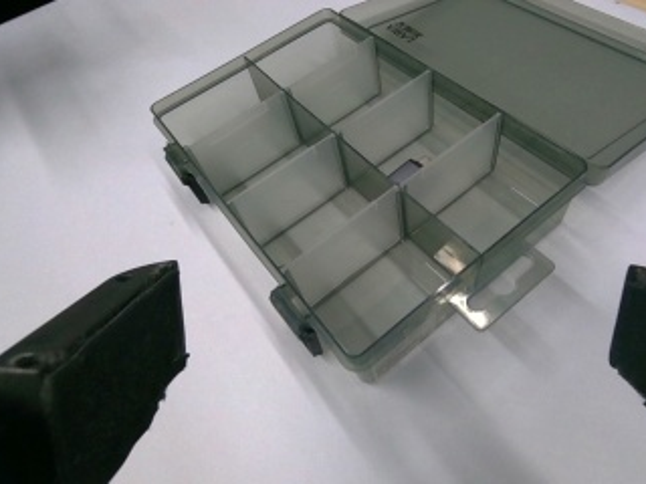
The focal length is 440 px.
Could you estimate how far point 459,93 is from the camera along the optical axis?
0.221 m

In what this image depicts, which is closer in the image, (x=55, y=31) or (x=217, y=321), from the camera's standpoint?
(x=217, y=321)

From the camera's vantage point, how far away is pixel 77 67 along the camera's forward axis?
0.382 m

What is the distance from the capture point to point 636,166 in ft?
0.710

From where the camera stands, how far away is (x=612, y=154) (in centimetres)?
21.5

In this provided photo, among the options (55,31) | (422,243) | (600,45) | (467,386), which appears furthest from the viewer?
(55,31)

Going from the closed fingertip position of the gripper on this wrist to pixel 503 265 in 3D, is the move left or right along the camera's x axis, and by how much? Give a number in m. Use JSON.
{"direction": "right", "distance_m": 0.054}

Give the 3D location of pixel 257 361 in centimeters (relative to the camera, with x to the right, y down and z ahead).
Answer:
(-3.0, 5.6, 20.5)

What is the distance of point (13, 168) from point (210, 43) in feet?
0.567

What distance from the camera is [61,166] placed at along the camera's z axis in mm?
315

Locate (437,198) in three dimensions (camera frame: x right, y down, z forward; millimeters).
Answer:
(57, -22, 215)

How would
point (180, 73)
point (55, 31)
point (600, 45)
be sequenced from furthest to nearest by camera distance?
point (55, 31), point (180, 73), point (600, 45)

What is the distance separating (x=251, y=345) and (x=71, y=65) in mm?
319

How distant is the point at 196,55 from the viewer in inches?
14.06

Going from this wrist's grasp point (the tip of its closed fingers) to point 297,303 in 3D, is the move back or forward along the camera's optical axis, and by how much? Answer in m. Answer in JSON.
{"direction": "forward", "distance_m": 0.067}

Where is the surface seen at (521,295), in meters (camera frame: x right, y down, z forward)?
(0.075, 0.020, 0.159)

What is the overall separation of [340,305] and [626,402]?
0.408ft

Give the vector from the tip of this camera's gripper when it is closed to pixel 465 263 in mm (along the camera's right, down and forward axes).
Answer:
(42, 2, 66)

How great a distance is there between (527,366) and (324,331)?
0.291 feet

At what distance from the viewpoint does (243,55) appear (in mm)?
266

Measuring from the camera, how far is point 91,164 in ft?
1.013

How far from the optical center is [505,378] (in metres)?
0.177

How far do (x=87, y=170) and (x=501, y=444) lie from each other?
296mm

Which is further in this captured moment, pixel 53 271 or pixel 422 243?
pixel 53 271

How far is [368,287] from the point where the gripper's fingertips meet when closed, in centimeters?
10.2

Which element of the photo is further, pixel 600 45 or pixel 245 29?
pixel 245 29

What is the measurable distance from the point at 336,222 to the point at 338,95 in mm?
83
